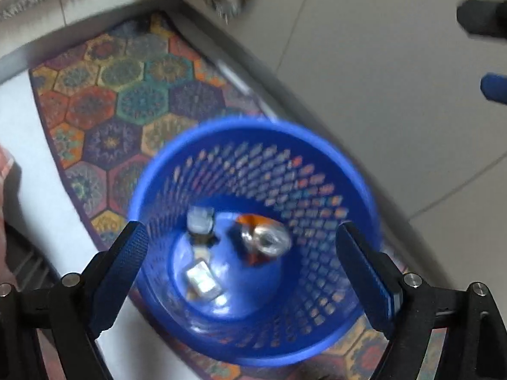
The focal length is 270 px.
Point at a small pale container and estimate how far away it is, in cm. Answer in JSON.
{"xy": [200, 220], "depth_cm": 41.9}
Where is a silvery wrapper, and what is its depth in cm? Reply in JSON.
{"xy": [200, 282], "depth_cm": 38.6}
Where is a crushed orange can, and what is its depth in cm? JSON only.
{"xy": [263, 239], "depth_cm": 39.9}
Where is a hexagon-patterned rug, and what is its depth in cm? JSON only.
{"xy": [138, 101], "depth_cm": 61.4}
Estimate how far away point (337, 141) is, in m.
0.52
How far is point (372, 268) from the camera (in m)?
0.08
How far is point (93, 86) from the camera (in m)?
0.61
